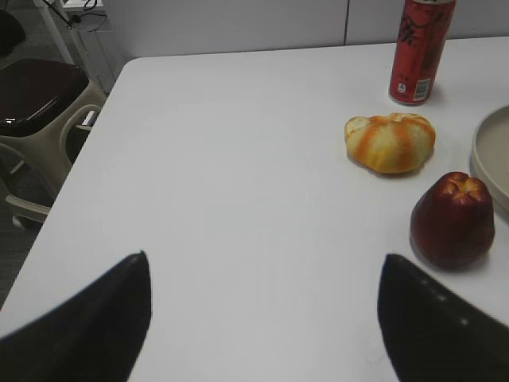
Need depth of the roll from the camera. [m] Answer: 0.424 m
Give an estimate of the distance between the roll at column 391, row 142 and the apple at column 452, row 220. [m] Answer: 0.121 m
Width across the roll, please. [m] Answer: 0.098 m
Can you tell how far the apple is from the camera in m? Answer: 0.329 m
